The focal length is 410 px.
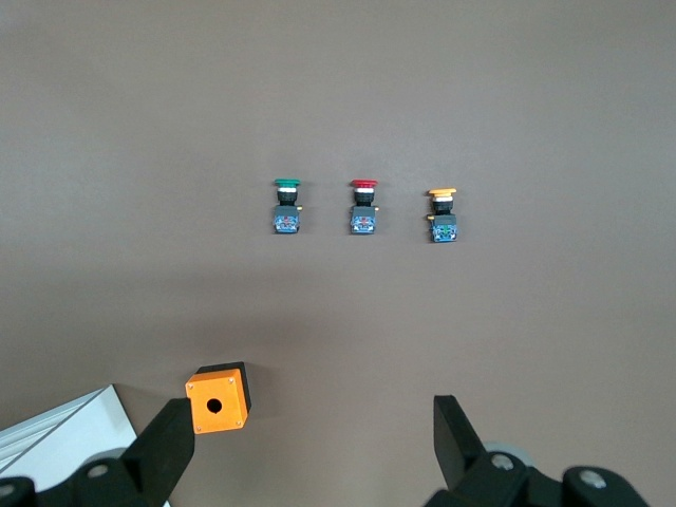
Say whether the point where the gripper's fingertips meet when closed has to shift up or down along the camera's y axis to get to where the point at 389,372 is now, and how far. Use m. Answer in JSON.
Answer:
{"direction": "down", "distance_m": 0.125}

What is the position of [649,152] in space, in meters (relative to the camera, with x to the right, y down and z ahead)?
(0.464, -0.154, 0.609)

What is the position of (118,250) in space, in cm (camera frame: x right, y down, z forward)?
(-33.8, -0.7, 61.9)

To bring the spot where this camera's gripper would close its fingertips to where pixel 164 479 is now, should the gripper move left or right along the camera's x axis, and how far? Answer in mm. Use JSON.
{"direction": "left", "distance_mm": 44}

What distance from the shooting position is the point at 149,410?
64.7cm

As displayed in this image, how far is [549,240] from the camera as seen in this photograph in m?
0.62

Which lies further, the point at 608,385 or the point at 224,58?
the point at 608,385

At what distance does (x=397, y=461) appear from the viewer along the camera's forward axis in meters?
0.66

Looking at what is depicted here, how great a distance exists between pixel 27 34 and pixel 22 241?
30.0 centimetres

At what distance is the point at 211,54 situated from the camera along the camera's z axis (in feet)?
1.93

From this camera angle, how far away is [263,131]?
1.974ft

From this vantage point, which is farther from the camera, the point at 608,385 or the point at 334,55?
the point at 608,385

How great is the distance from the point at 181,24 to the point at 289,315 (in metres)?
0.45

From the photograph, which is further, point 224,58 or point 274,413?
point 274,413

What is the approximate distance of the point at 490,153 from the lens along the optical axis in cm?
60.9

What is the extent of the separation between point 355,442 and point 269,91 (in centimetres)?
56.0

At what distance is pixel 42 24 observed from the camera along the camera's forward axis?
581 millimetres

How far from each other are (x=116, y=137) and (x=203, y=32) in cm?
20.0

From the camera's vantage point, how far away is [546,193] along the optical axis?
61.6 centimetres

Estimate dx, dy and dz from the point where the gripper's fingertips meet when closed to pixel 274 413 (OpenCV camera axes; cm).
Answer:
(-9.5, 19.3, 48.7)

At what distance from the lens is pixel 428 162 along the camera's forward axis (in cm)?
61.0

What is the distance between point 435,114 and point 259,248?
1.083 ft

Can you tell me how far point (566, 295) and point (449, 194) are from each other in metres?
0.25

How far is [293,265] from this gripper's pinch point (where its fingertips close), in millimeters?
467

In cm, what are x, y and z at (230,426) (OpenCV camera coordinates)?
(-15.9, 24.8, 58.9)
